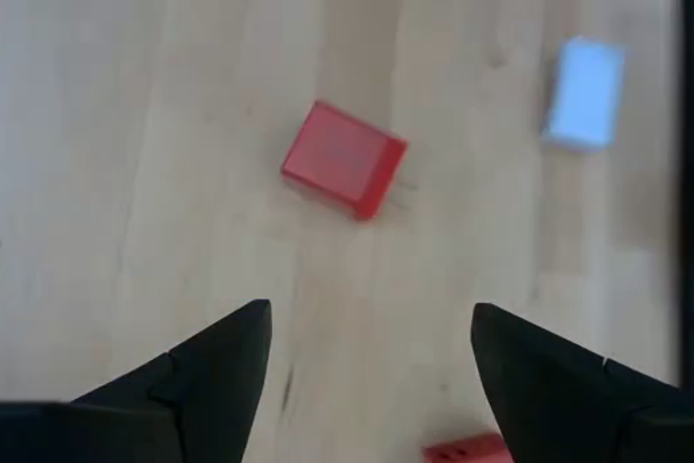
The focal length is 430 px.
the red block near 344,155 z-depth: 229 mm
the red block near 344,155 real width: 55 mm
